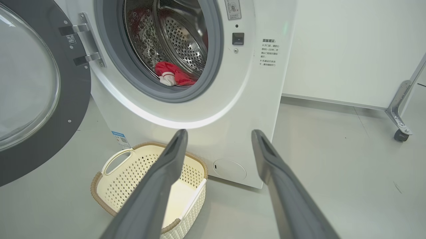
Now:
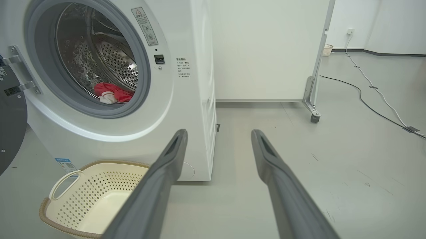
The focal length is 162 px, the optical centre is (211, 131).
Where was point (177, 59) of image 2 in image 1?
[263, 41]
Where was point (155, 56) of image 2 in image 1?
[234, 34]
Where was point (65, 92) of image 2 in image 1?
[128, 67]
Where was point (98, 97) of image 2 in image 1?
[158, 77]
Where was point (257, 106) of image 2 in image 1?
[321, 106]
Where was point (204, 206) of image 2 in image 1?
[249, 215]
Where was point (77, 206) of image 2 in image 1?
[125, 184]
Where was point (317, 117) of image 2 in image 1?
[406, 135]
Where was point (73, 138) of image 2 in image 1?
[129, 116]
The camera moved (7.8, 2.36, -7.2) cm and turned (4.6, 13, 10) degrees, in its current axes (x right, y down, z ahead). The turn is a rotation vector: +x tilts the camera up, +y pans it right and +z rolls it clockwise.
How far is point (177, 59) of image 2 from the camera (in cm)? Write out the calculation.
Same point in image 1: (263, 41)
Lens distortion: small
Without the rotation = (263, 41) rotated by (-4.6, -13, -10) degrees = (210, 56)
Shift in x = 210 - 177 = 33 px
Pixels from centre = 210 - 211 = -1 px
Depth = (focal length · move right - pixels from centre · move ahead) / shift = (162 · 7.8 - (-1) · (-7.2)) / 33 = (1263.6 - 7.2) / 33 = 1256.4 / 33 = 38.1 cm
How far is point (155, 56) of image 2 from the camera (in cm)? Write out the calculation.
Same point in image 1: (234, 34)
Lens distortion: small
Without the rotation = (234, 34) rotated by (-4.6, -13, -10) degrees = (182, 51)
Shift in x = 182 - 155 = 27 px
Pixels from centre = 182 - 211 = -29 px
Depth = (focal length · move right - pixels from centre · move ahead) / shift = (162 · 7.8 - (-29) · (-7.2)) / 27 = (1263.6 - 208.8) / 27 = 1054.8 / 27 = 39.1 cm
